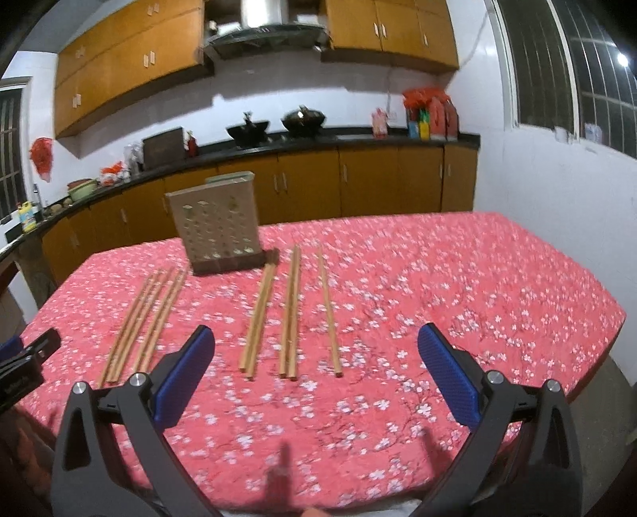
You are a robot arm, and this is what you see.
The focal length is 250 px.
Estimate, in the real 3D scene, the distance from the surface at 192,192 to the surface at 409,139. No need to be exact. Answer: 159 centimeters
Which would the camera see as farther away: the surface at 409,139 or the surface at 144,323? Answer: the surface at 409,139
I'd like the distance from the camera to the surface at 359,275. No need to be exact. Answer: 35 centimeters
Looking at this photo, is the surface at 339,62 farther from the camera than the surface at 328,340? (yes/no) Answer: yes
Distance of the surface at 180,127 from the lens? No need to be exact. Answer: 160 centimeters
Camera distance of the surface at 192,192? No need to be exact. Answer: 31 centimeters
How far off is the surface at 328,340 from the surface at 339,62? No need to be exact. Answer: 221 centimeters
